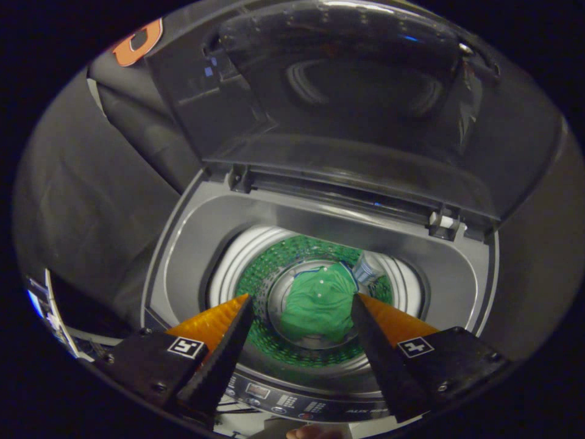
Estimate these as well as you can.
The top-loading washing machine at <184, 256> nearer to the lens than the spot at pixel <376, 133>?
A: Yes
B: No
B
Say whether the spot at pixel <229, 158> is located less than 10 centimetres from the camera that shot this.
A: Yes
B: No
B
Find the depth of the spot at pixel <283, 107>.
A: 21.8 centimetres
B: 14.4 centimetres
B
I'd like the distance from the camera to the spot at pixel <205, 221>.
A: 21.5 centimetres
B: 41.1 centimetres
A
Which is farther away in this picture, the spot at pixel <358, 169> or the spot at pixel <212, 346>?
A: the spot at pixel <212, 346>
B: the spot at pixel <358, 169>
B
